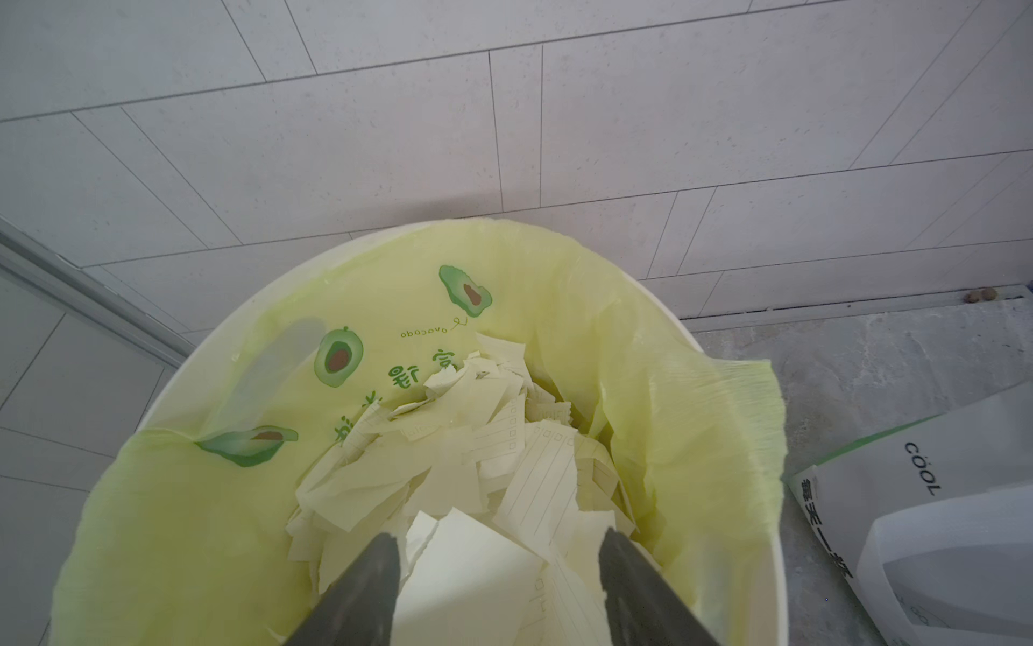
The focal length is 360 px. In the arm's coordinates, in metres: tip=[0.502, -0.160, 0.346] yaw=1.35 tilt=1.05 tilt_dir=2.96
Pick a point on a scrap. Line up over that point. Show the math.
Scrap: at (474, 565)
Spot straight below the gripper: (515, 564)
Gap right in the image ≈ -0.021 m
Gap up in the image ≈ -0.001 m
Image right, in the arm's axes = (cos(yaw), sin(yaw)) = (cos(1.35), sin(1.35)) = (0.219, 0.976)
Image up, in the arm's axes = (-sin(yaw), cos(yaw)) = (-0.976, 0.219)
Move = gap right × image right + gap up × image up = -0.021 × (0.219, 0.976) + (-0.001) × (-0.976, 0.219) = (-0.004, -0.021) m
Goal = tip + move = (0.502, -0.160) + (-0.004, -0.021) = (0.498, -0.181) m
Length of the move = √((-0.004)² + (-0.021)²) = 0.021 m
Already lined up (within 0.02 m)? 0.021 ≥ 0.02, so no
